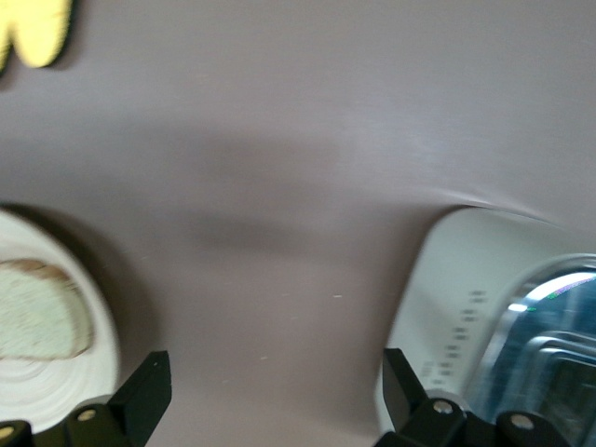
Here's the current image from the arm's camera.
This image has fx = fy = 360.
The plate @ (40, 391) lies ahead of the gripper tips, along the gripper axis, by 232 mm.
In the camera picture, the vertical way to aim at the plate @ (40, 391) is down.
Taken left-right from the claw, the plate @ (40, 391) is located 285 mm left.
